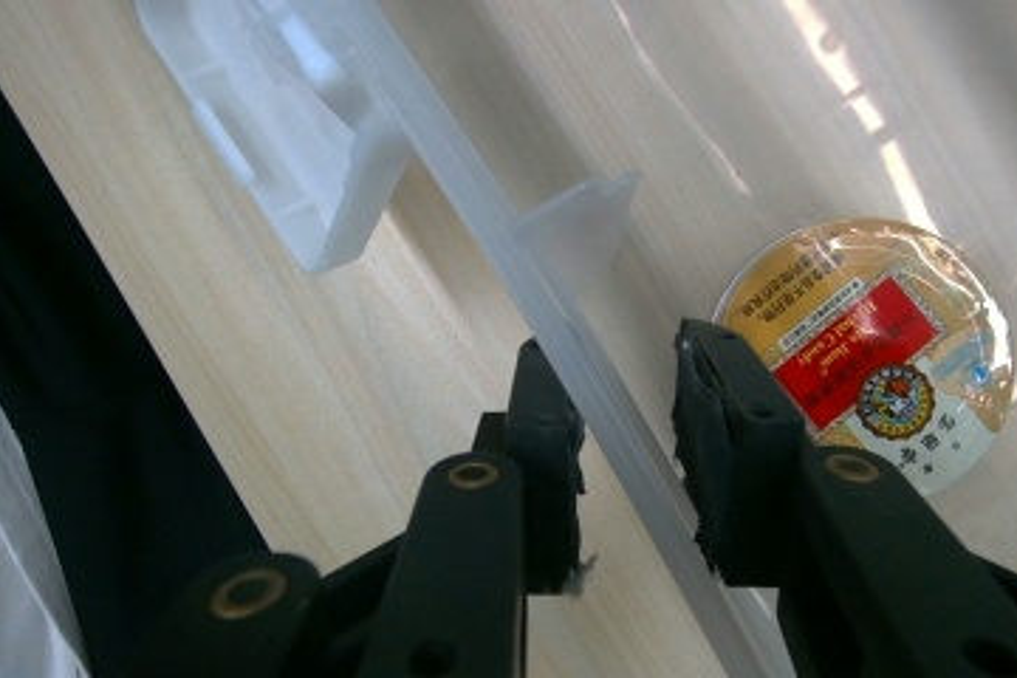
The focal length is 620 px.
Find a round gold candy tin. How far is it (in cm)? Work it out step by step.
Pixel: (863, 309)
Opposite edges: (795, 234), (978, 456)
Apparent span = sqrt((978 - 795)^2 + (456 - 234)^2) = 288 px
Actual span ≈ 6.8 cm
Distance from the camera = focal length * actual span / apparent span = 620 * 6.8 / 288 = 14.6 cm
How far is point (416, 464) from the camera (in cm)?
17.6
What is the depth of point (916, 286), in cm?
14.4
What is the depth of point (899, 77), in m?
0.170
